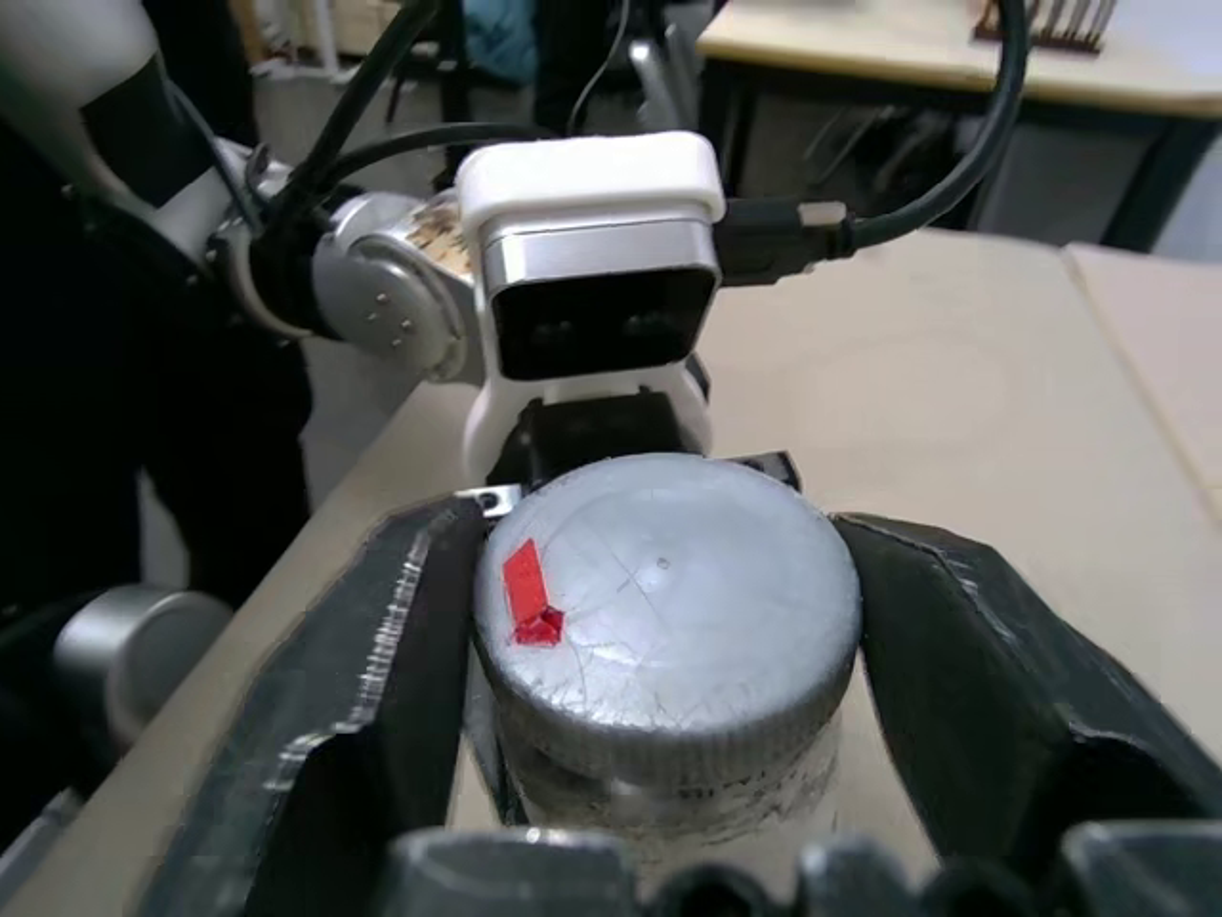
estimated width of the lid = 45 millimetres
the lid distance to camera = 86 millimetres
